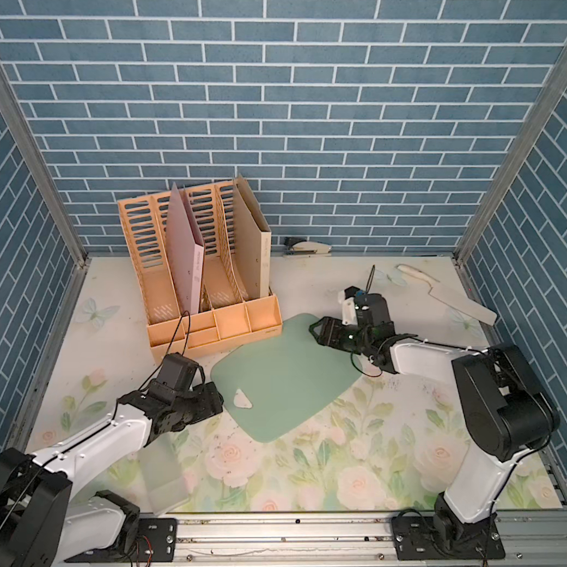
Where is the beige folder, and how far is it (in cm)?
(252, 258), 94.6 cm
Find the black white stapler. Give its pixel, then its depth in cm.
(313, 249), 124.8 cm
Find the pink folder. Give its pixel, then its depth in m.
(184, 239), 0.893 m
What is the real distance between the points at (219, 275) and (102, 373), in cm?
42.2
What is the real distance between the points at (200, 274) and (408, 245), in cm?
71.8
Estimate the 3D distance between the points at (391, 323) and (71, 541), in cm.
63.0
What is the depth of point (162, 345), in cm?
91.7
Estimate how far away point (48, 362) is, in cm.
102.8
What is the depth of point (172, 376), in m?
0.694
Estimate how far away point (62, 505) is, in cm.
42.7
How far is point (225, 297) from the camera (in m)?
1.138
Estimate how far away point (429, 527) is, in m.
0.755
